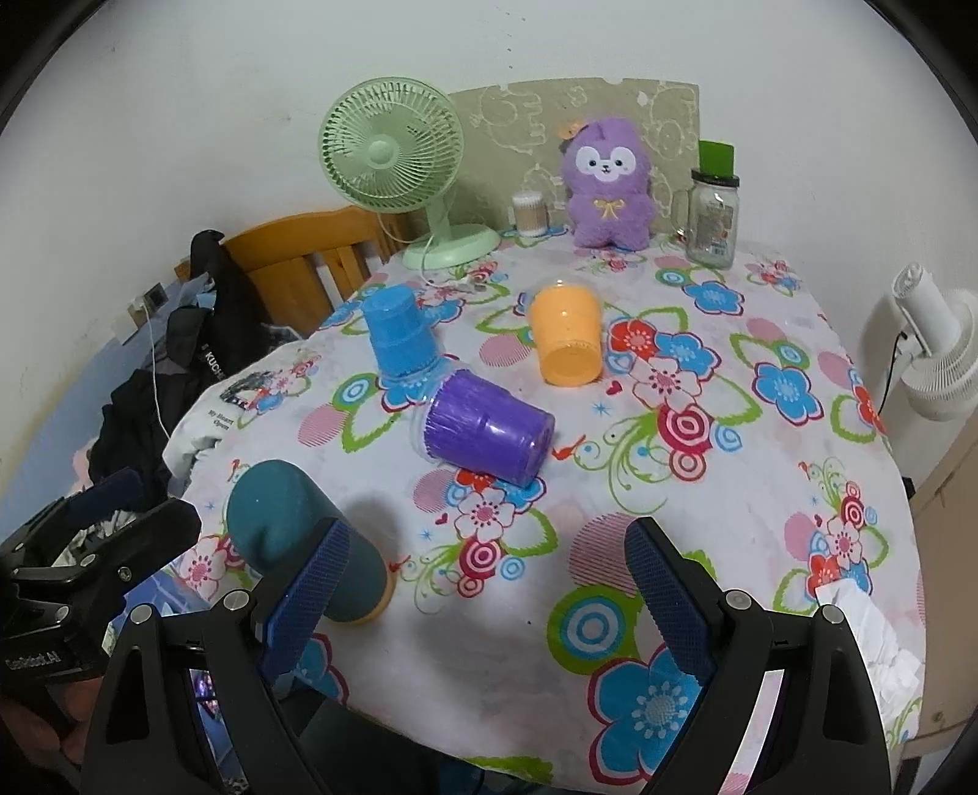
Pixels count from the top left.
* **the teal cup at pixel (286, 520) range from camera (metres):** 0.150
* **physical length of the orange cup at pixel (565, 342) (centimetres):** 9.5
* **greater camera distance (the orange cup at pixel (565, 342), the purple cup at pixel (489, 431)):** orange cup
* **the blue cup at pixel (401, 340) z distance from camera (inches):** 13.8
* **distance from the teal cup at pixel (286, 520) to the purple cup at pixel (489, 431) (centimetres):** 13.2
